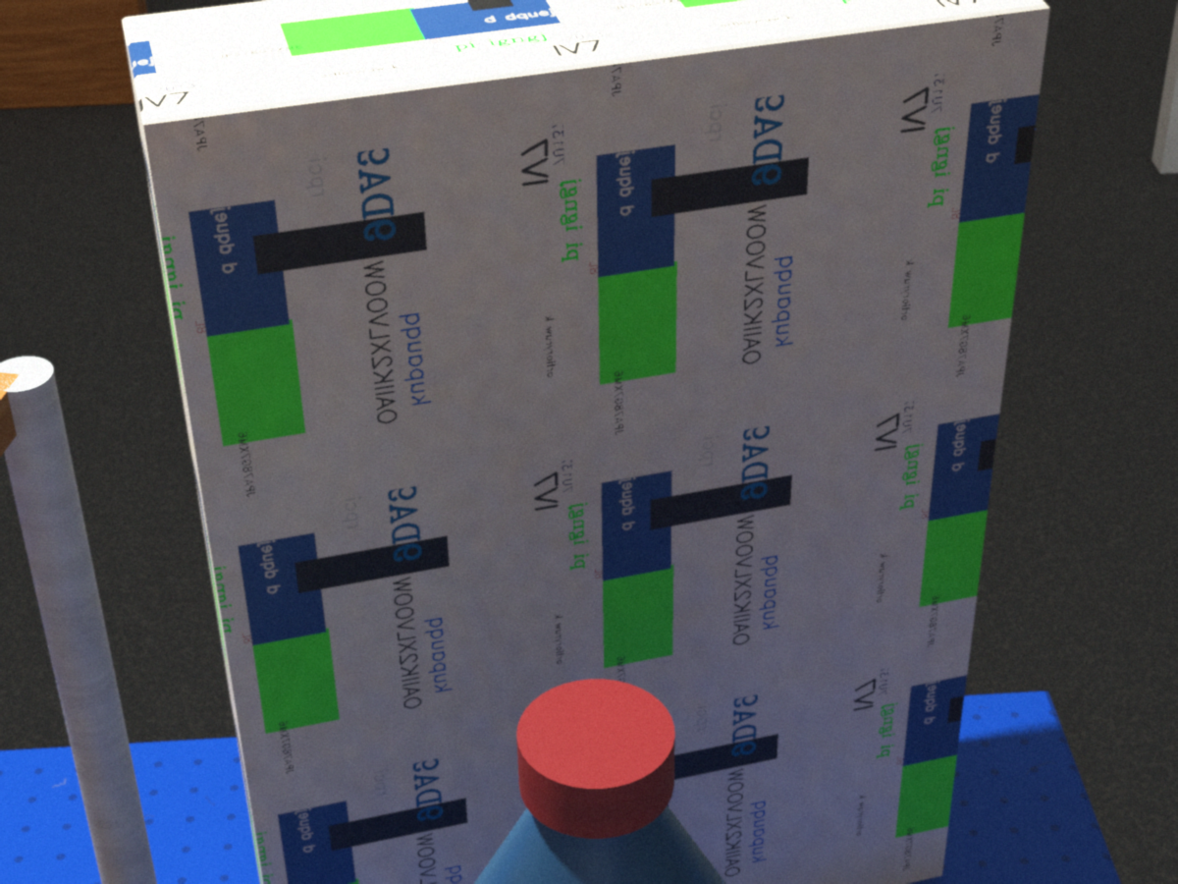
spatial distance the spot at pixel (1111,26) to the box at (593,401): 262 centimetres
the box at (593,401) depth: 48 centimetres
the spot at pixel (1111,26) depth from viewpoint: 291 centimetres
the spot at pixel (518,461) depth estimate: 48 centimetres
